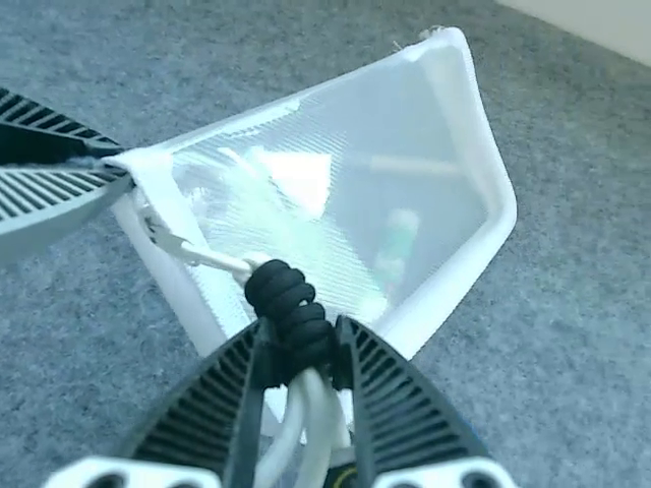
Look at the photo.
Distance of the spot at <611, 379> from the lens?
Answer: approx. 24.7 cm
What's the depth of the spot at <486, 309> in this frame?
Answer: approx. 26.0 cm
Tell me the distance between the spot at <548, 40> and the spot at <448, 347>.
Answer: approx. 32.3 cm
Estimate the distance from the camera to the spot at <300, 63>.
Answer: approx. 35.2 cm
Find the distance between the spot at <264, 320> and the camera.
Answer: approx. 12.0 cm
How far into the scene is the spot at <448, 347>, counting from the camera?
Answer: approx. 24.5 cm
